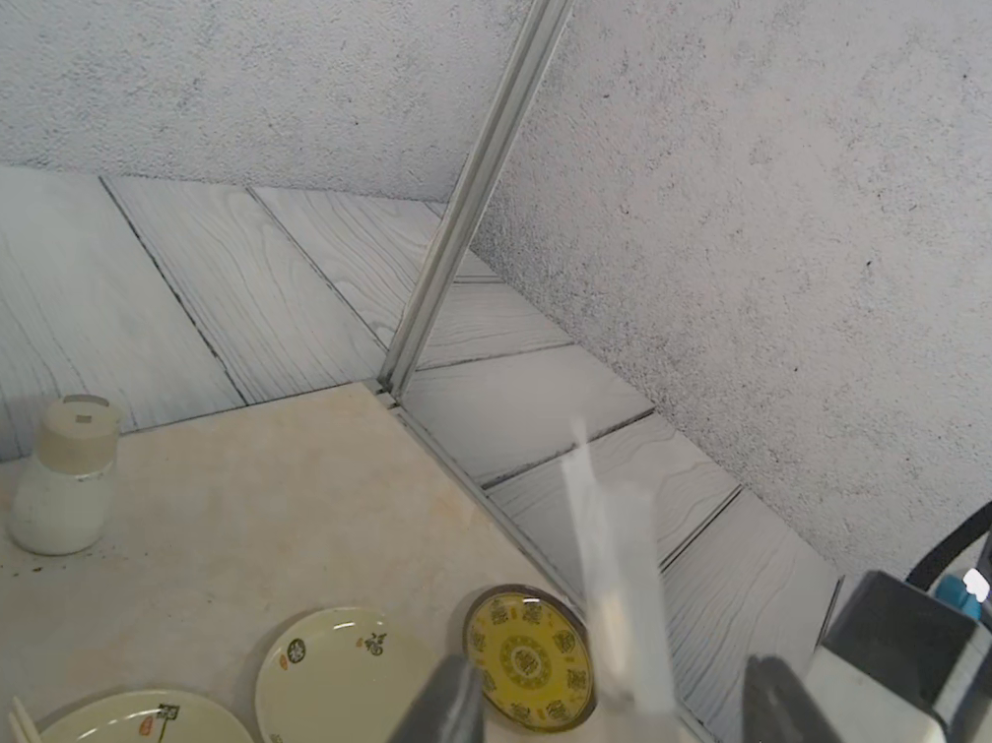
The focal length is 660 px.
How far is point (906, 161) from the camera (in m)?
0.609
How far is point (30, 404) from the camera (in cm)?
55.6
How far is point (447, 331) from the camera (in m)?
0.874
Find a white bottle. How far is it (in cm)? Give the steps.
Pixel: (68, 474)
Endpoints: (50, 554), (86, 395)
Size in pixels = sqrt((86 - 50)^2 + (554 - 395)^2) = 163 px
Physical size: about 11.8 cm
Distance = focal length * physical size / size in pixels = 660 * 11.8 / 163 = 47.8 cm
